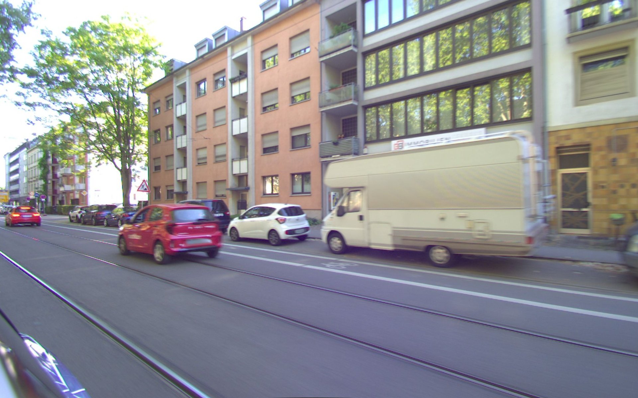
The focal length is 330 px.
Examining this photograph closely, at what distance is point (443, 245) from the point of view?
7.73 meters

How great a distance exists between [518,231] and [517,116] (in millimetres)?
8881

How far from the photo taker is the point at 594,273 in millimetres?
7110

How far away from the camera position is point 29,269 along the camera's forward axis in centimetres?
791

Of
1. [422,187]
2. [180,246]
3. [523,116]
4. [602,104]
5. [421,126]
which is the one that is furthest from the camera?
[421,126]

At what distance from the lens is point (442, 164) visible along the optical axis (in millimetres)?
7651

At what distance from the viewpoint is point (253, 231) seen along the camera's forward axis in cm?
1272

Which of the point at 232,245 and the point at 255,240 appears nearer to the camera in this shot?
the point at 232,245

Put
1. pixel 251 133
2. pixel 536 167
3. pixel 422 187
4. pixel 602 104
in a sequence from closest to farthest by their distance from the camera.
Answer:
pixel 536 167
pixel 422 187
pixel 602 104
pixel 251 133

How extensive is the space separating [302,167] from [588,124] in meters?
13.7

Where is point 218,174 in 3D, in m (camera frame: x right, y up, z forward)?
(-7.70, 1.84, 26.69)

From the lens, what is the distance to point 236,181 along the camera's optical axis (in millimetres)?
25410

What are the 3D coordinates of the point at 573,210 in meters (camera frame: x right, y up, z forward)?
(9.70, -0.46, 12.39)

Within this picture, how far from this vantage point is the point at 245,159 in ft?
78.4

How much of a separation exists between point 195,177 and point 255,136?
8.47 m

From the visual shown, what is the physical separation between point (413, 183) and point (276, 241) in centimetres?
571

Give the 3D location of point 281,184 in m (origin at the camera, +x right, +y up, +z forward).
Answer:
(-2.13, 0.86, 21.82)

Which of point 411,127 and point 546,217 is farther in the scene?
point 411,127

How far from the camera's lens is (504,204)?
684 cm

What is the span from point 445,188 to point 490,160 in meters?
1.11

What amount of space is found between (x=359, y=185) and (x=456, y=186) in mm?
2621

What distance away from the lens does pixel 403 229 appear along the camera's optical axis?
27.6 feet

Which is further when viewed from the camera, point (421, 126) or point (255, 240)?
point (421, 126)
